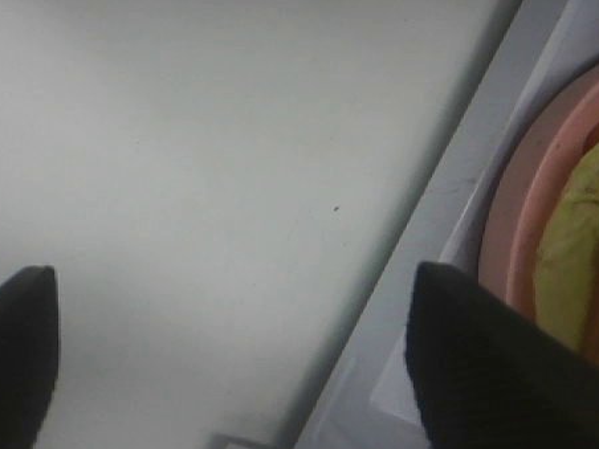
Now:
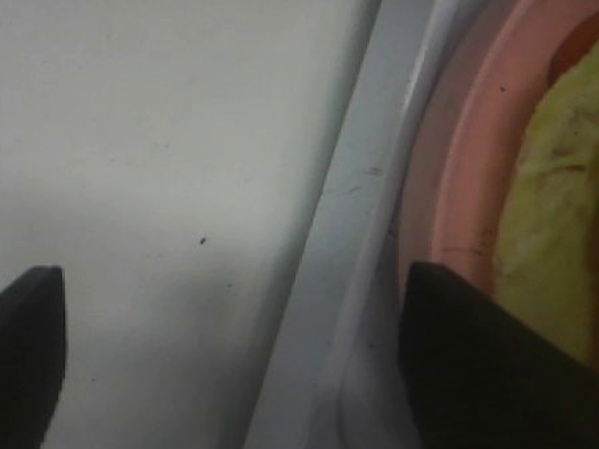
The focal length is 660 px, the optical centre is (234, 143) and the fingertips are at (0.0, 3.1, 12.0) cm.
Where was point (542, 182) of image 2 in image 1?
[575, 207]
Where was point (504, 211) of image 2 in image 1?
[549, 221]
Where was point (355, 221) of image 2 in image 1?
[451, 211]
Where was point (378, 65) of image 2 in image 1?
[479, 114]
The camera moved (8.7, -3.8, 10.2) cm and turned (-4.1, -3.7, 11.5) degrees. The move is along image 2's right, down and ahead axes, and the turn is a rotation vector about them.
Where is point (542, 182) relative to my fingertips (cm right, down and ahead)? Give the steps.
Same point in image 1: (575, 207)
Lens distortion: small
Corrected for the turn = (575, 207) rotated by (4.1, 3.7, -11.5) degrees = (632, 85)
Shift in y = 85 − 182 = -97 px
Pixels from centre = 85 − 143 = -58 px
Depth = (focal length × move down − pixels from centre × move ahead) / shift = (660 × (-3.8) − (-58) × 10.2) / (-97) = (-2508 − (-591.6)) / (-97) = -1916.4 / (-97) = 19.8 cm
Right of the camera = (x − centre x) × depth / focal length = (542 − 234) × 19.8 / 660 = 9.2 cm
Down from the camera = (y − centre y) × depth / focal length = (182 − 143) × 19.8 / 660 = 1.2 cm
Offset = (right, down, depth) − fingertips = (9.2, 1.2, 19.8) − (0.0, 3.1, 12.0) = (9.2, -1.9, 7.8) cm
Between the fingers? no
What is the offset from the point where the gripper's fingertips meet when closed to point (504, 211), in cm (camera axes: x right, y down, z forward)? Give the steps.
Same point in image 1: (549, 221)
Lens distortion: small
Corrected for the turn = (549, 221) rotated by (4.1, 3.7, -11.5) degrees = (607, 105)
Shift in y = 105 − 211 = -106 px
Pixels from centre = 105 − 143 = -38 px
Depth = (focal length × move down − pixels from centre × move ahead) / shift = (660 × (-3.8) − (-38) × 10.2) / (-106) = (-2508 − (-387.6)) / (-106) = -2120.4 / (-106) = 20.0 cm
Right of the camera = (x − centre x) × depth / focal length = (504 − 234) × 20.0 / 660 = 8.2 cm
Down from the camera = (y − centre y) × depth / focal length = (211 − 143) × 20.0 / 660 = 2.1 cm
Offset = (right, down, depth) − fingertips = (8.2, 2.1, 20.0) − (0.0, 3.1, 12.0) = (8.2, -1.0, 8.0) cm
Between the fingers? no
